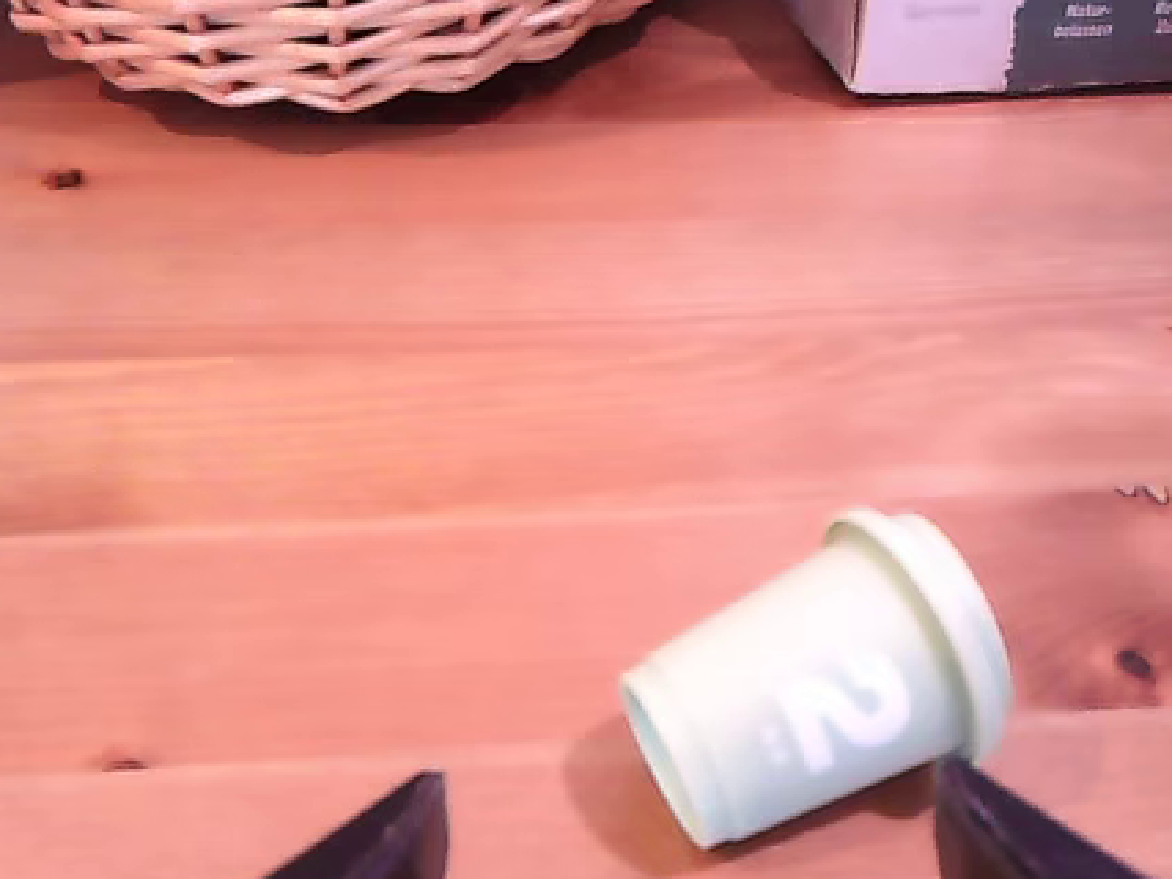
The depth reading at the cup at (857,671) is 0.151 metres.
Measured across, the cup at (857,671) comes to 0.028 metres.
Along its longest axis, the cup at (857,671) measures 0.048 metres.
